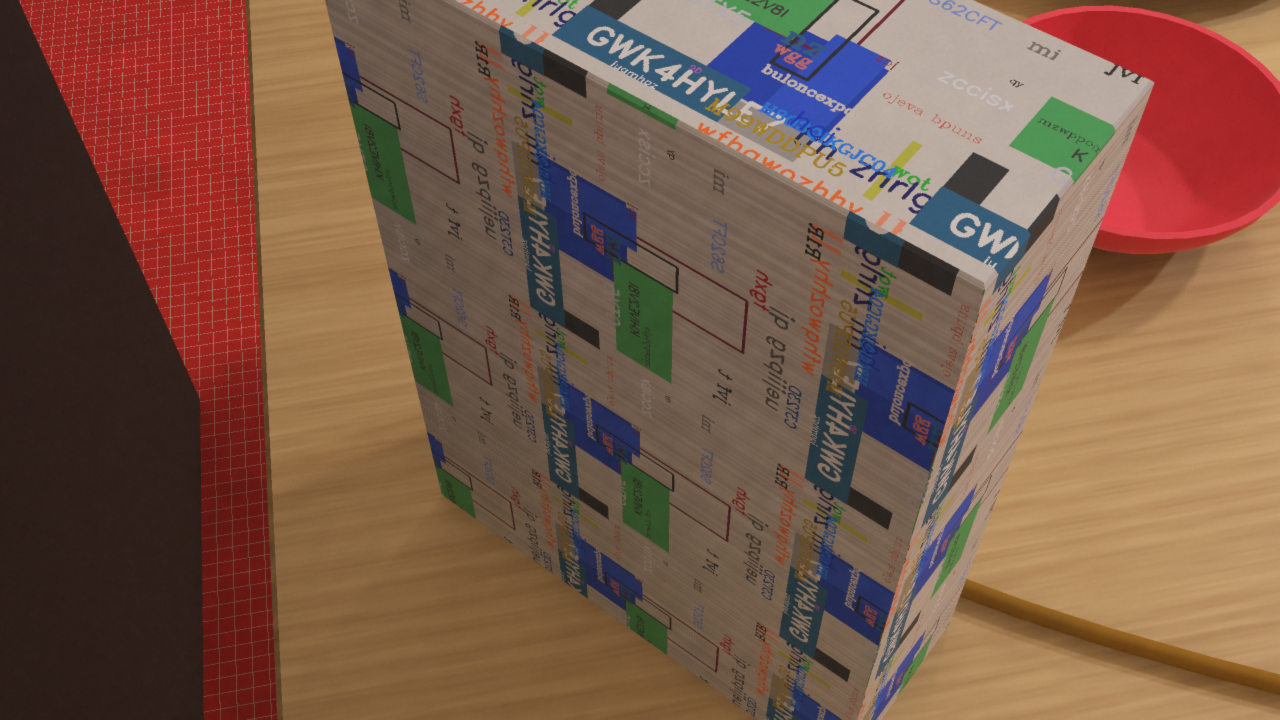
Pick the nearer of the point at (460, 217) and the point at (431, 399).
point at (460, 217)
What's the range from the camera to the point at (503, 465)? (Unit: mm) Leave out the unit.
398
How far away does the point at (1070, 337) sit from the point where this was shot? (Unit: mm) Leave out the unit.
485
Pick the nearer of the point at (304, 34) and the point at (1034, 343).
point at (1034, 343)
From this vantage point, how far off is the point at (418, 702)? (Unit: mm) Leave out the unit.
407
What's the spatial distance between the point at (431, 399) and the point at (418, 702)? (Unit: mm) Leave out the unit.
89
